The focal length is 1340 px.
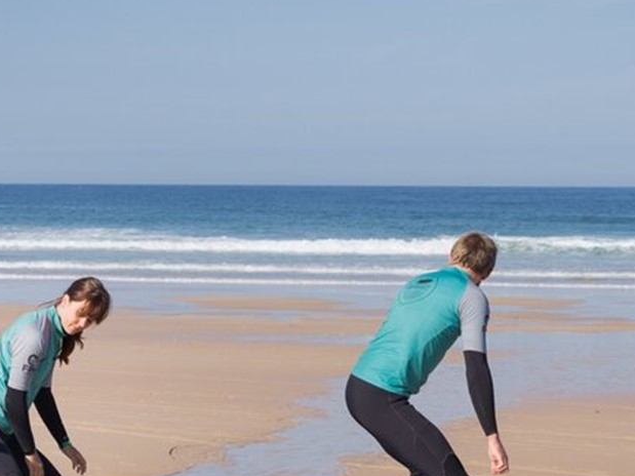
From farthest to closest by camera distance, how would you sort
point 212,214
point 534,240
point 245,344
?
1. point 212,214
2. point 534,240
3. point 245,344

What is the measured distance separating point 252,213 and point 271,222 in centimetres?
975

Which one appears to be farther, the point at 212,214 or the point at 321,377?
the point at 212,214

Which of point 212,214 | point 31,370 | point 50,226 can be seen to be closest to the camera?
point 31,370

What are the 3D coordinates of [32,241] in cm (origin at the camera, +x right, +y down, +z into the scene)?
(-936, 12, 4428)

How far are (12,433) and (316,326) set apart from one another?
1313 cm

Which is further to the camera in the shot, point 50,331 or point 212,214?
point 212,214

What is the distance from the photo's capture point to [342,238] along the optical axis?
161 feet

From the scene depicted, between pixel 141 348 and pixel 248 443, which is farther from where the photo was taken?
pixel 141 348

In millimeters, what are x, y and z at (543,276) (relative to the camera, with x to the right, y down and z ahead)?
(5099, 871, 30102)

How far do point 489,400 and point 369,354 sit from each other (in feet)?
2.15

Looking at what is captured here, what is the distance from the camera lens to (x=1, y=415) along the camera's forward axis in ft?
19.4

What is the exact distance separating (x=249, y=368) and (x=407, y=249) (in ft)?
94.8

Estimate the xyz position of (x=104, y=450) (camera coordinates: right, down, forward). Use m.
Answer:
(-1.63, 1.63, 10.26)

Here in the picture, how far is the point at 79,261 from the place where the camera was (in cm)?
3630

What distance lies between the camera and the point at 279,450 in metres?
10.3

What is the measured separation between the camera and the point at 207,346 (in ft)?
54.5

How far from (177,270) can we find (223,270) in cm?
119

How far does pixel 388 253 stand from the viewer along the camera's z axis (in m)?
41.1

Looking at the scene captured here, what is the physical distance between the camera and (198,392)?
12945 millimetres

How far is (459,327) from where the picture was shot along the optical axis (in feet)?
19.4

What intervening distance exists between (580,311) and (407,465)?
15.8 meters

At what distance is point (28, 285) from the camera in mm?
27610
